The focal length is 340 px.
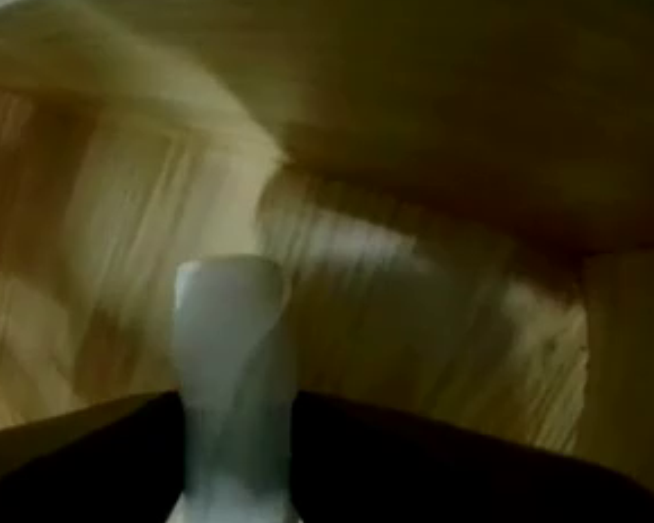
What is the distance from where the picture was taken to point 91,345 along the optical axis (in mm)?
144

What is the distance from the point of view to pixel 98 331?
14.3 cm

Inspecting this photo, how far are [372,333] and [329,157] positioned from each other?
0.202ft

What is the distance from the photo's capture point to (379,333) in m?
0.120

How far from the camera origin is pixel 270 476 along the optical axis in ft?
0.322

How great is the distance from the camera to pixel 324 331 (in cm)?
12.3

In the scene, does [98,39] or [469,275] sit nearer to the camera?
[98,39]

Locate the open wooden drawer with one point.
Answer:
(422, 112)

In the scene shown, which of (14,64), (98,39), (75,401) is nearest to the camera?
(98,39)

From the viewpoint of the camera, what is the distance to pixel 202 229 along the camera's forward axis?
0.133 metres

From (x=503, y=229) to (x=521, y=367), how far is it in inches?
1.78

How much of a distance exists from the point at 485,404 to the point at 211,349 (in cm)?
9.1

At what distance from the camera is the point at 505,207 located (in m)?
0.085

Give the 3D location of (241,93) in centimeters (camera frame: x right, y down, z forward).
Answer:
(-1.7, -3.5, 6.5)

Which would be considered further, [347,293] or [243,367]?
[347,293]

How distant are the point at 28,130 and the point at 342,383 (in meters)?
0.205

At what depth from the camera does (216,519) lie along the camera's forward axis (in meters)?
0.092

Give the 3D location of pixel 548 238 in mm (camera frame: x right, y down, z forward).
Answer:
(66, -6, 99)
